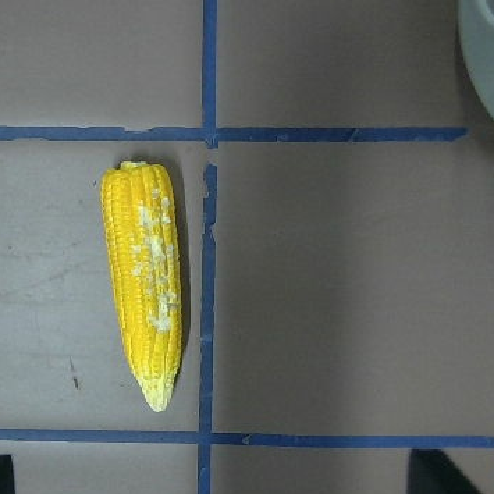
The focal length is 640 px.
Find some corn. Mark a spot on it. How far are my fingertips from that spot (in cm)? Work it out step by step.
Where the fingertips would meet: pixel (205, 467), depth ~ 16.0 cm
Corn: pixel (138, 191), depth ~ 45.0 cm
Forward = object depth - fingertip depth = 45.0 - 16.0 = 29.0 cm
Right of the fingertips ~ -2.5 cm
Down from the fingertips ~ -8.7 cm
Straight-line distance = sqrt(forward**2 + right**2 + down**2) = sqrt(29.0**2 + (-2.5)**2 + (-8.7)**2) = 30.4 cm
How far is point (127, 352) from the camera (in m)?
0.475
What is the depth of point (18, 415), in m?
0.517
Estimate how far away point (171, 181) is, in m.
0.481
